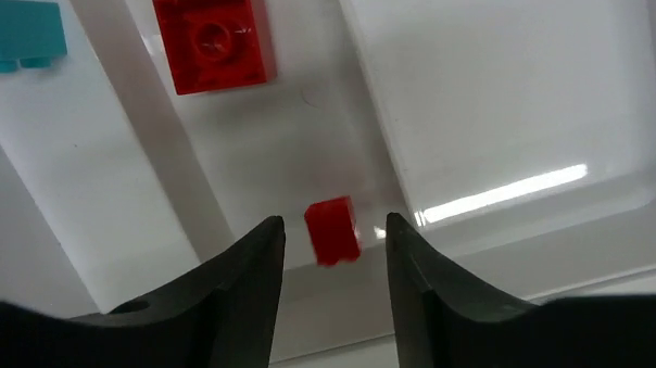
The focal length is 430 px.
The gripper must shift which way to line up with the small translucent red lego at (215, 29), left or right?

Going by the photo, left.

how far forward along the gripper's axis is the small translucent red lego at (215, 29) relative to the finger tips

Looks like 4.9 cm.

